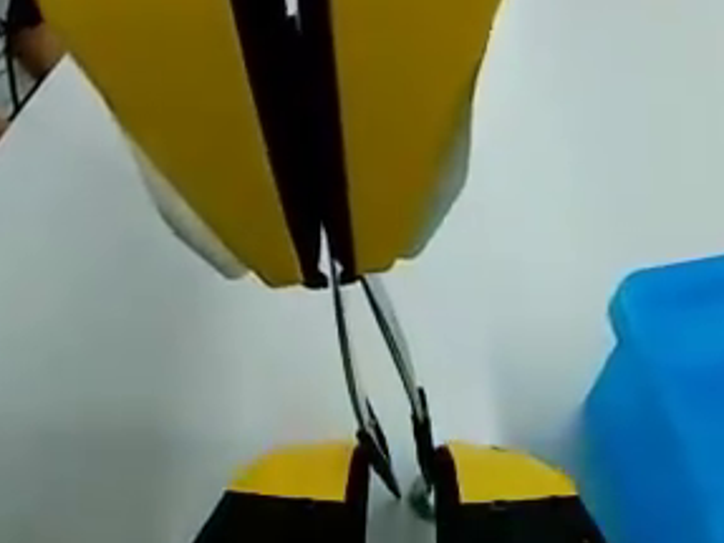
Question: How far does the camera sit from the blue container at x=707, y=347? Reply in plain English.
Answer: It's about 139 millimeters away.

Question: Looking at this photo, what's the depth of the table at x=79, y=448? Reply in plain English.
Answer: 146 millimeters from the camera.

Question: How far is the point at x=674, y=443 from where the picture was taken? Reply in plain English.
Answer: The camera is 92 millimeters from the point at x=674, y=443.

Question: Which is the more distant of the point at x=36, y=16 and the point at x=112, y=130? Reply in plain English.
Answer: The point at x=36, y=16.

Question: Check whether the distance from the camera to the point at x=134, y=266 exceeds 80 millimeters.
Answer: Yep.

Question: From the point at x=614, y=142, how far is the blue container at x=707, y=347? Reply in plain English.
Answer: Somewhere around 130 millimeters.

